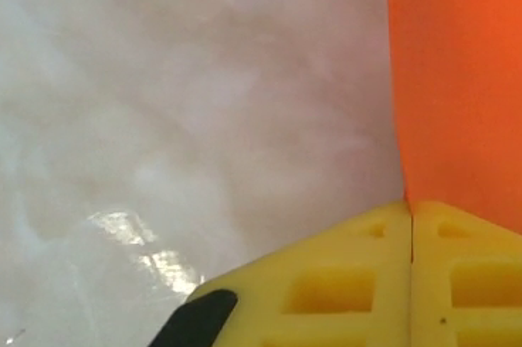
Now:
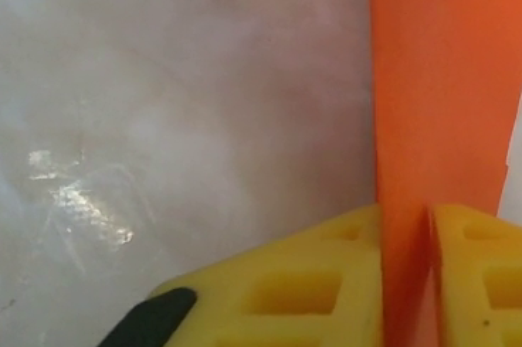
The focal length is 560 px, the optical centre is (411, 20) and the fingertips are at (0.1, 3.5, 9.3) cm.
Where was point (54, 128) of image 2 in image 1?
[69, 175]
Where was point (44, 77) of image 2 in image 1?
[65, 130]
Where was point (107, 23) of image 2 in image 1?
[121, 81]
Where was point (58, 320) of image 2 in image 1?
out of view
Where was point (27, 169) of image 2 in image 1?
[45, 211]
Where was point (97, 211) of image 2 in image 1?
[101, 249]
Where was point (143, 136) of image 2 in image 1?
[147, 181]
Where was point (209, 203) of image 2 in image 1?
[204, 241]
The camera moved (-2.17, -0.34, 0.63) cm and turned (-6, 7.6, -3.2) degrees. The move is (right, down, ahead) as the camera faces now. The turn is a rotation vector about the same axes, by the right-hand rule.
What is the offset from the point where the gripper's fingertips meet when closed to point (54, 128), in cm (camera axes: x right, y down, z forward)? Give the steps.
In image 1: (69, 175)
Lens distortion: small
Without the rotation = (69, 175) rotated by (6, -7.6, 3.2) degrees = (-40, 103)
Shift in x = -40 − 54 = -94 px
Pixels from centre = -40 − 411 = -451 px
Depth = (focal length × move right − pixels from centre × move ahead) ÷ shift = (560 × (-2.17) − (-451) × 0.63) ÷ (-94) = (-1215.2 − (-284.13)) ÷ (-94) = -931.07 ÷ (-94) = 9.9 cm
Right of the camera = (x − centre x) × depth ÷ focal length = (54 − 411) × 9.9 ÷ 560 = -6.3 cm
Down from the camera = (y − centre y) × depth ÷ focal length = (128 − 20) × 9.9 ÷ 560 = 1.9 cm
Offset = (right, down, depth) − fingertips = (-6.3, 1.9, 9.9) − (0.1, 3.5, 9.3) = (-6.4, -1.6, 0.6) cm
Would closing now pinch that exact spot? no
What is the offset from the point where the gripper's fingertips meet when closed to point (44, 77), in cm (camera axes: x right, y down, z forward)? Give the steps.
In image 1: (65, 130)
Lens distortion: small
Without the rotation = (65, 130) rotated by (6, -7.6, 3.2) degrees = (-46, 55)
Shift in x = -46 − 44 = -90 px
Pixels from centre = -46 − 411 = -457 px
Depth = (focal length × move right − pixels from centre × move ahead) ÷ shift = (560 × (-2.17) − (-457) × 0.63) ÷ (-90) = (-1215.2 − (-287.91)) ÷ (-90) = -927.29 ÷ (-90) = 10.3 cm
Right of the camera = (x − centre x) × depth ÷ focal length = (44 − 411) × 10.3 ÷ 560 = -6.8 cm
Down from the camera = (y − centre y) × depth ÷ focal length = (77 − 20) × 10.3 ÷ 560 = 1.0 cm
Offset = (right, down, depth) − fingertips = (-6.8, 1.0, 10.3) − (0.1, 3.5, 9.3) = (-6.9, -2.5, 1.0) cm
Would closing now pinch that exact spot? no
